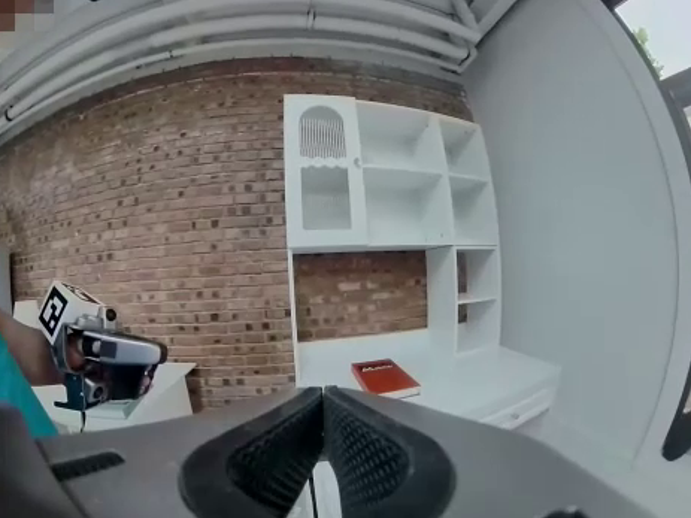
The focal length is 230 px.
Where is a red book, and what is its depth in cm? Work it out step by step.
Pixel: (385, 378)
Edge pixels: (355, 379), (414, 379)
Apparent size = 414 - 355 = 59 px
Physical size ≈ 20.2 cm
Distance from the camera = focal length · physical size / apparent size = 230 · 20.2 / 59 = 78.7 cm
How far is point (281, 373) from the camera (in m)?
1.132
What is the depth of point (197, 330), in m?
1.067
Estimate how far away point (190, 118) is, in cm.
101.8
